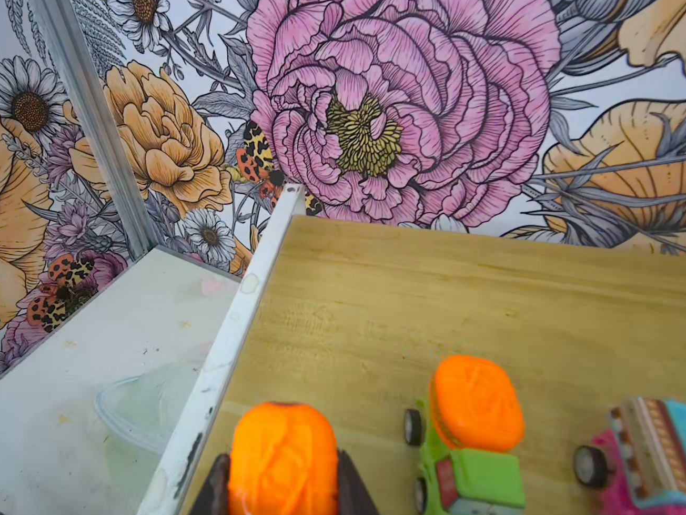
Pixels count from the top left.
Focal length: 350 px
What is the depth value of the shelf at pixel x=498, y=308?
=> about 202 millimeters
Camera-to-pink truck at pixel x=673, y=483 range?
=> about 115 millimeters
Depth estimate for the green truck at pixel x=282, y=488, please.
=> about 67 millimeters
